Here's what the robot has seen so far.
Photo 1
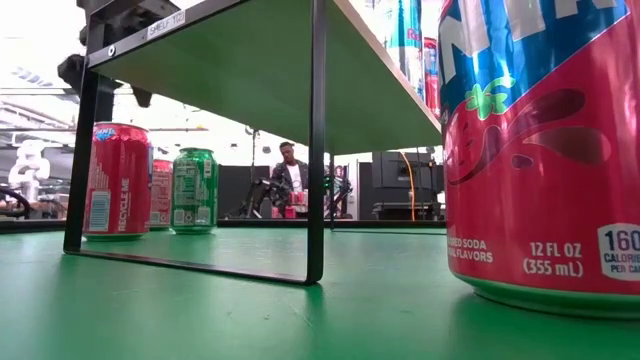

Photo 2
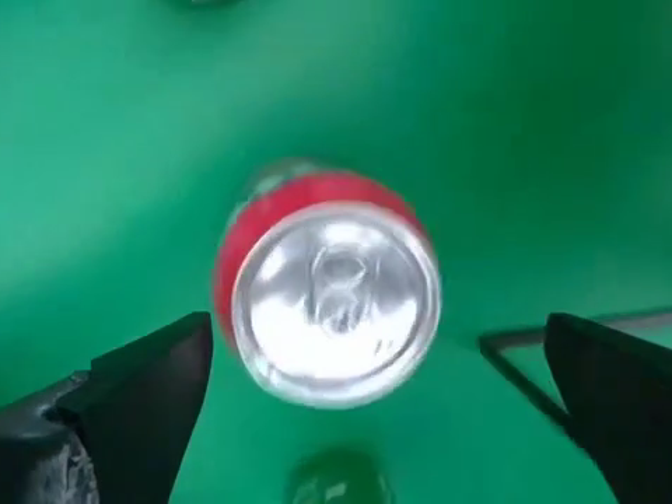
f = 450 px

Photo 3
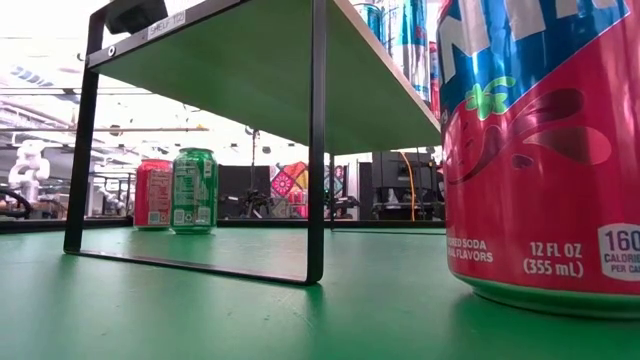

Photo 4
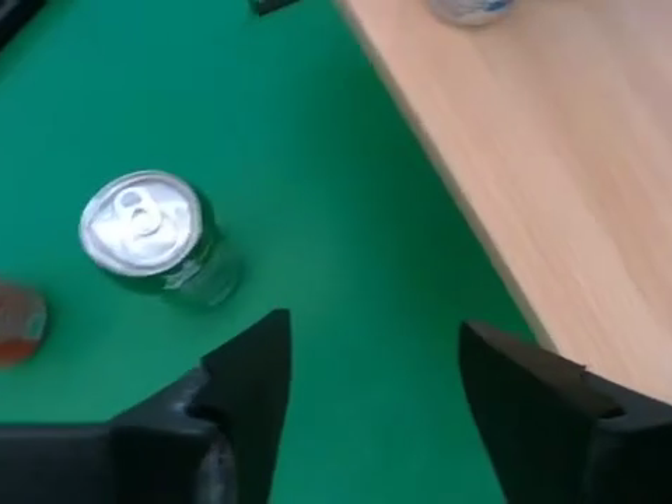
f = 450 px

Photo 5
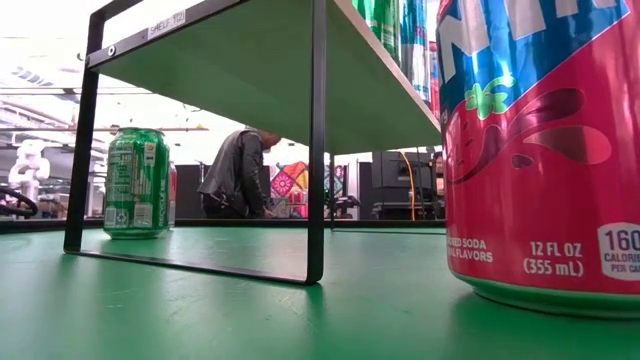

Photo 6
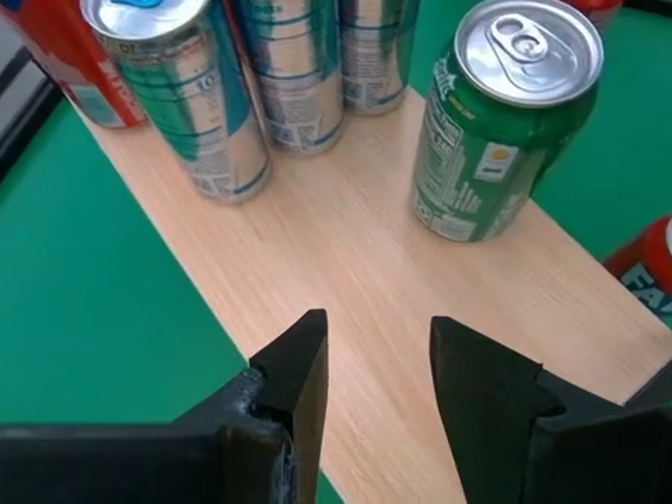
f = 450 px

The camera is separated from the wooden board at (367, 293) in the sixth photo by 26 centimeters.
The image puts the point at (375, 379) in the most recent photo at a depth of 25 centimeters.
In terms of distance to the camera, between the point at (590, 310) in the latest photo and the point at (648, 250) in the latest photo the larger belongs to the point at (648, 250) in the latest photo.
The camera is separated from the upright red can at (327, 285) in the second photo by 10 centimeters.
